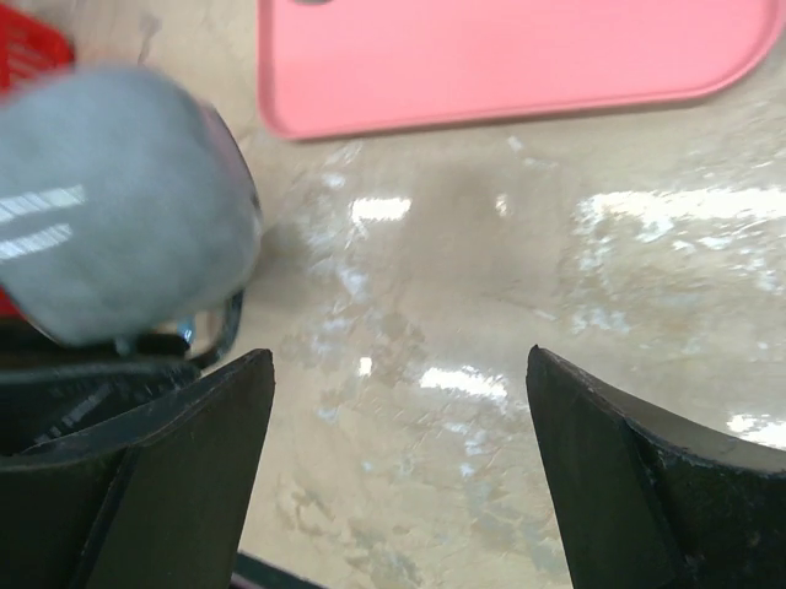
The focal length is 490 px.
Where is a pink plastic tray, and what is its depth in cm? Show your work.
Pixel: (348, 66)
Opposite edges: (259, 69), (749, 69)
Size in pixels = 749 - 259 = 490 px
Actual size: about 29.9 cm
Depth = focal length * actual size / size in pixels = 490 * 29.9 / 490 = 29.9 cm
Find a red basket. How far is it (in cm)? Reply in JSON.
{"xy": [33, 49], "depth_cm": 43.9}
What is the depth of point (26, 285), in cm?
14.3
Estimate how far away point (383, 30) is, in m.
0.306
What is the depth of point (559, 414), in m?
0.118
